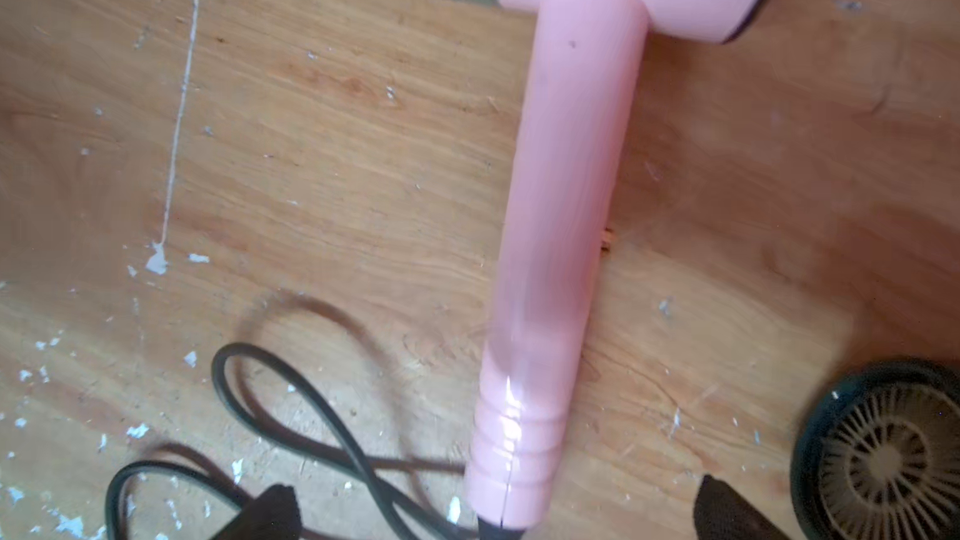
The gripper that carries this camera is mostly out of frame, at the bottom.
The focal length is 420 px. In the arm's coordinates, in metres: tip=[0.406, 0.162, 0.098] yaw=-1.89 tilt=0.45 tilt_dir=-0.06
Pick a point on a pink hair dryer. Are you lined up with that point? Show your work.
Pink hair dryer: at (567, 192)
Going straight down, the gripper lands at: (517, 425)
Offset right in the image ≈ 0.016 m
Offset up in the image ≈ 0.070 m
Image right, in the arm's axes = (cos(yaw), sin(yaw)) = (cos(-1.89), sin(-1.89)) = (-0.314, -0.949)
Image up, in the arm's axes = (-sin(yaw), cos(yaw)) = (0.949, -0.314)
Move = offset right × image right + offset up × image up = 0.016 × (-0.314, -0.949) + 0.070 × (0.949, -0.314) = (0.061, -0.037) m
Goal = tip + move = (0.406, 0.162) + (0.061, -0.037) = (0.467, 0.125) m
Distance to move = √(0.061² + (-0.037)²) = 0.071 m
Lined up (within 0.02 m)? 0.071 ≥ 0.02, so no
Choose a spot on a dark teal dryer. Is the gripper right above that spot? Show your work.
Dark teal dryer: at (924, 486)
Going straight down, the gripper lands at: (517, 425)
Offset right in the image ≈ 0.112 m
Offset up in the image ≈ -0.005 m
Image right, in the arm's axes = (cos(yaw), sin(yaw)) = (cos(-1.89), sin(-1.89)) = (-0.314, -0.949)
Image up, in the arm's axes = (-sin(yaw), cos(yaw)) = (0.949, -0.314)
Move = offset right × image right + offset up × image up = 0.112 × (-0.314, -0.949) + (-0.005) × (0.949, -0.314) = (-0.040, -0.105) m
Goal = tip + move = (0.406, 0.162) + (-0.040, -0.105) = (0.366, 0.057) m
Distance to move = √((-0.040)² + (-0.105)²) = 0.112 m
Lined up (within 0.02 m)? 0.112 ≥ 0.02, so no
